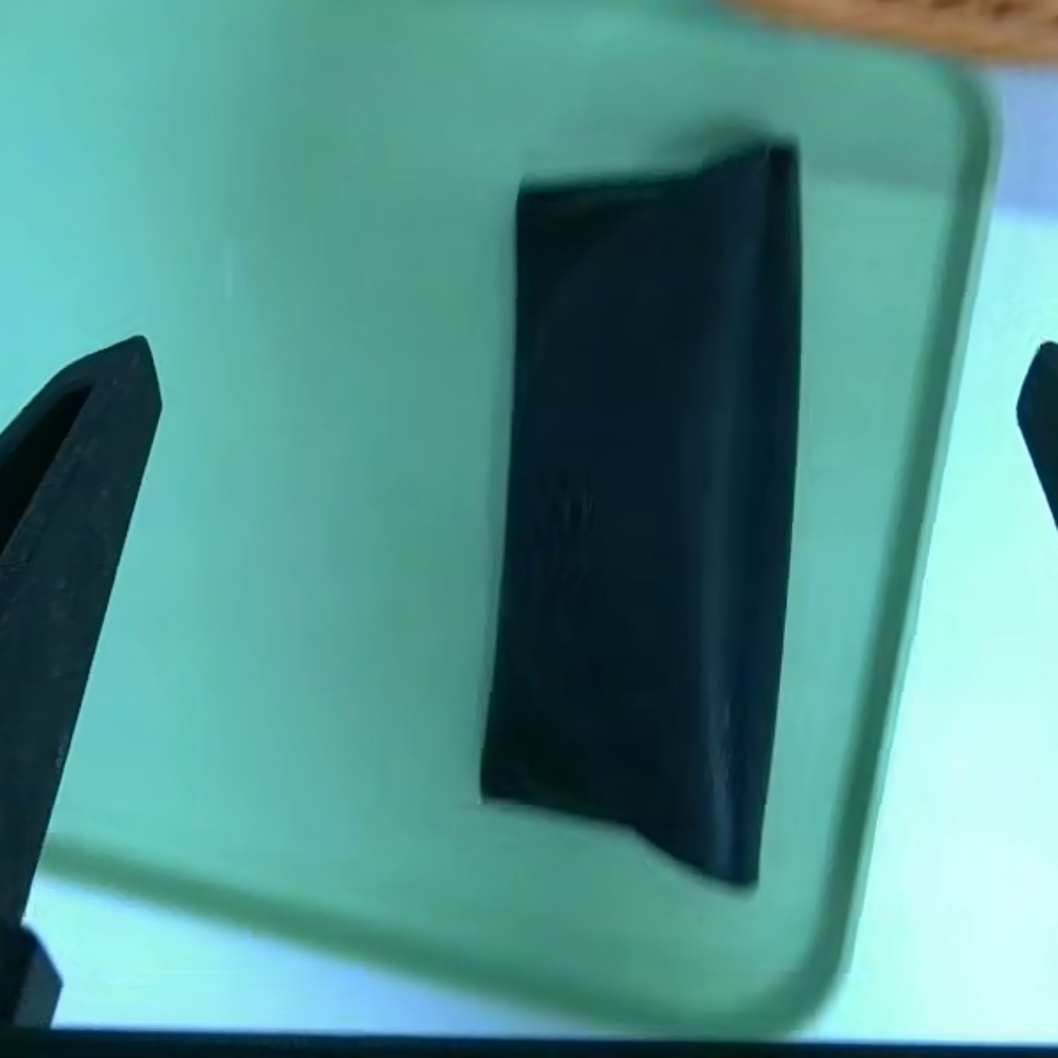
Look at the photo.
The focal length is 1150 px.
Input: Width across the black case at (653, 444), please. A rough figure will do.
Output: About 7 cm.
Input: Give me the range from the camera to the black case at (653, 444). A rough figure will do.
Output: About 27 cm.
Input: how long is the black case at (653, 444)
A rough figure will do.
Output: About 15 cm.
